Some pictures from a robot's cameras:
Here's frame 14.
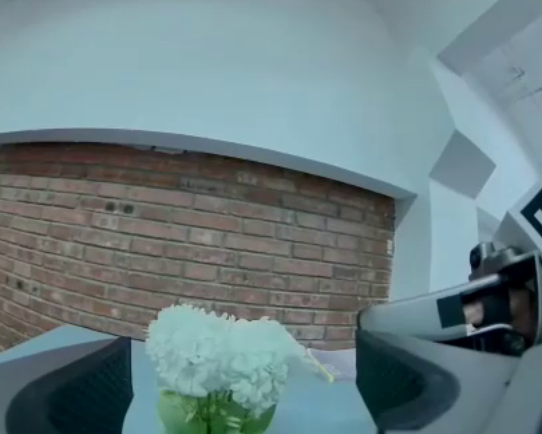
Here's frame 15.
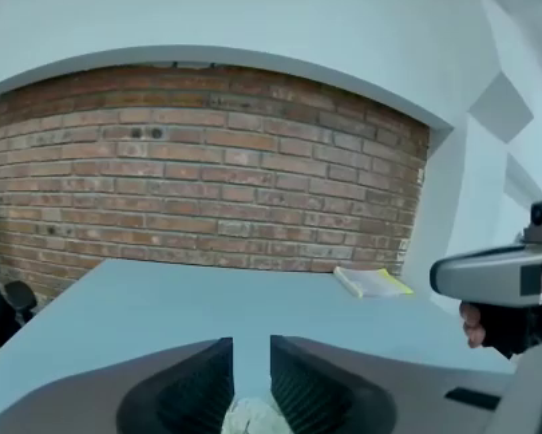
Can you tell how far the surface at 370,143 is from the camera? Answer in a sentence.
The estimated depth of the surface at 370,143 from the camera is 732 millimeters.
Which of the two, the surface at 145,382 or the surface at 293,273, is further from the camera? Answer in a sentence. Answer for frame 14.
Between the surface at 293,273 and the surface at 145,382, the one that lies farther from the camera is the surface at 293,273.
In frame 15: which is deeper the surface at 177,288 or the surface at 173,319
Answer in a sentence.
In terms of distance to the camera, between the surface at 177,288 and the surface at 173,319 the larger belongs to the surface at 177,288.
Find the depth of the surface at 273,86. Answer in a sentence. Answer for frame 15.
The camera's distance to the surface at 273,86 comes out to 628 millimeters.
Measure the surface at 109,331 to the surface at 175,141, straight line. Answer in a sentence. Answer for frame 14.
From the surface at 109,331 to the surface at 175,141 it is 686 millimeters.
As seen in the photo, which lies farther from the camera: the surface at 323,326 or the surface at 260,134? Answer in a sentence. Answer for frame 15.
Of the surface at 323,326 and the surface at 260,134, the more remote from the camera is the surface at 260,134.
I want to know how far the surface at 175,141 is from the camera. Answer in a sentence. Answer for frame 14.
The camera is separated from the surface at 175,141 by 594 millimeters.
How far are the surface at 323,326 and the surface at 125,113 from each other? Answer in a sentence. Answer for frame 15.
The surface at 323,326 and the surface at 125,113 are 874 millimeters apart.
